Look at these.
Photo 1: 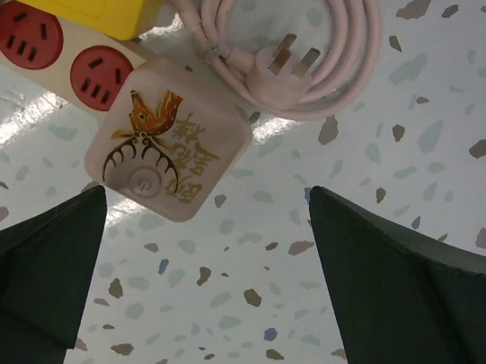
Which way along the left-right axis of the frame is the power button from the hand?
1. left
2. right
1
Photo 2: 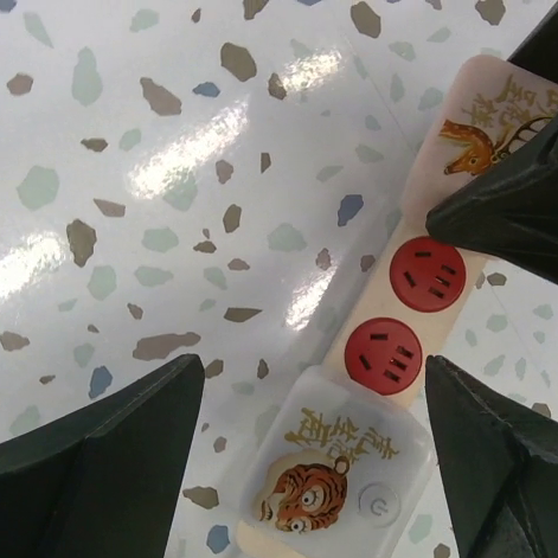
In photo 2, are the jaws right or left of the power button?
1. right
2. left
2
